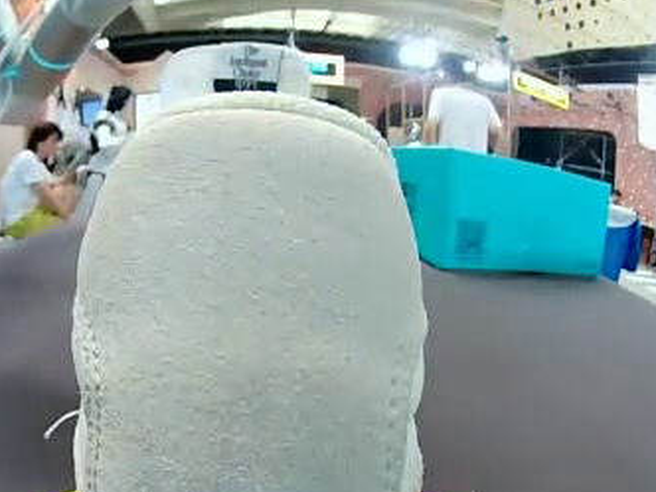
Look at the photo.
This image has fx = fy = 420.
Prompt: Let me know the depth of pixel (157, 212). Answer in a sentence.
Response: The camera is 64 mm from pixel (157, 212).

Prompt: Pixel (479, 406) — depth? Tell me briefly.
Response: About 202 mm.

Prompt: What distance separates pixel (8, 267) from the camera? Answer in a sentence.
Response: I'd estimate 440 mm.

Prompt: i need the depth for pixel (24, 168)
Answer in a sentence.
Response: It's 2310 mm away.

